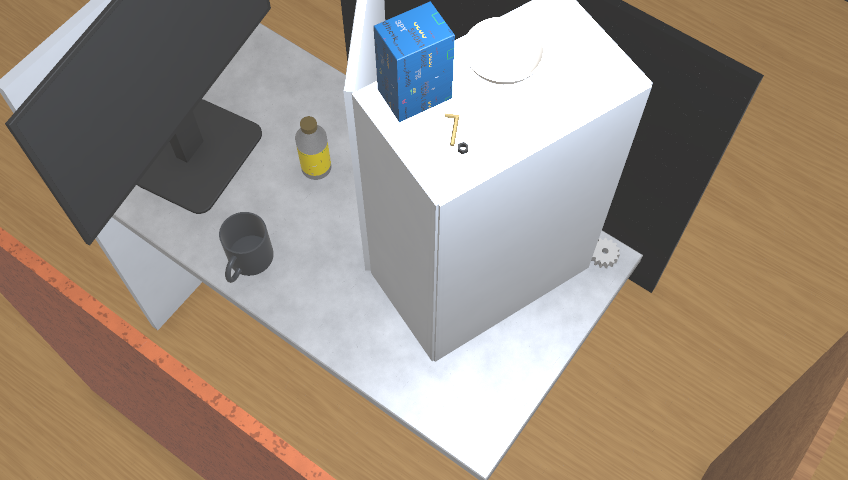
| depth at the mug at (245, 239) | 1.76 meters. |
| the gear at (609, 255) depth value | 1.73 meters. |
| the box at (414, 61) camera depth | 1.14 meters. |
